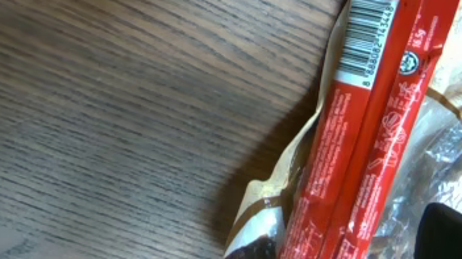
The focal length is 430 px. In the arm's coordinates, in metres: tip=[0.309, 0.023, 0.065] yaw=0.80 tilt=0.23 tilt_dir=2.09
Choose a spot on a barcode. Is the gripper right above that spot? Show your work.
Barcode: pixel (371, 7)
Where the gripper would land: (170, 117)
Gap right in the picture: about 0.070 m
Gap up in the picture: about 0.044 m
Picture right, in the arm's axes = (cos(yaw), sin(yaw)) = (cos(0.80), sin(0.80)) = (0.697, 0.717)
Picture up, in the arm's axes = (-sin(yaw), cos(yaw)) = (-0.717, 0.697)
Move = gap right * picture right + gap up * picture up = 0.070 * (0.697, 0.717) + 0.044 * (-0.717, 0.697) = (0.017, 0.081) m
Goal = tip + move = (0.309, 0.023) + (0.017, 0.081) = (0.326, 0.104) m
Length of the move = sqrt(0.017^2 + 0.081^2) = 0.083 m
Lined up (within 0.02 m)? 0.083 >= 0.02, so no
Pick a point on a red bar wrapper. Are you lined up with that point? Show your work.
Red bar wrapper: pixel (403, 3)
Where the gripper would land: (170, 117)
Gap right in the picture: about 0.078 m
Gap up in the picture: about 0.046 m
Picture right, in the arm's axes = (cos(yaw), sin(yaw)) = (cos(0.80), sin(0.80)) = (0.697, 0.717)
Picture up, in the arm's axes = (-sin(yaw), cos(yaw)) = (-0.717, 0.697)
Move = gap right * picture right + gap up * picture up = 0.078 * (0.697, 0.717) + 0.046 * (-0.717, 0.697) = (0.021, 0.088) m
Goal = tip + move = (0.309, 0.023) + (0.021, 0.088) = (0.330, 0.111) m
Length of the move = sqrt(0.021^2 + 0.088^2) = 0.090 m
Lined up (within 0.02 m)? 0.090 >= 0.02, so no
